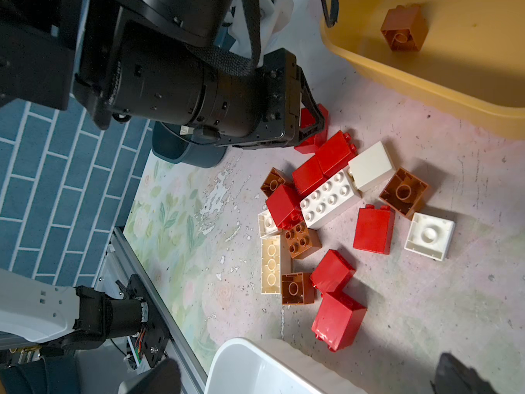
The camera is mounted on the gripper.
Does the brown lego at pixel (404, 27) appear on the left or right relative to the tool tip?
right
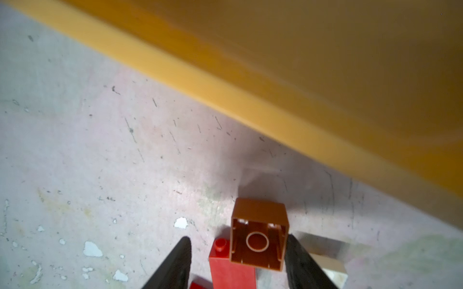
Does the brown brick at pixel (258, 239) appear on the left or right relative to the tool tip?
right
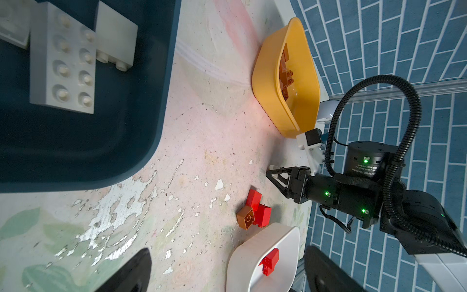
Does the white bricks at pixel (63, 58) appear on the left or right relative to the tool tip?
left
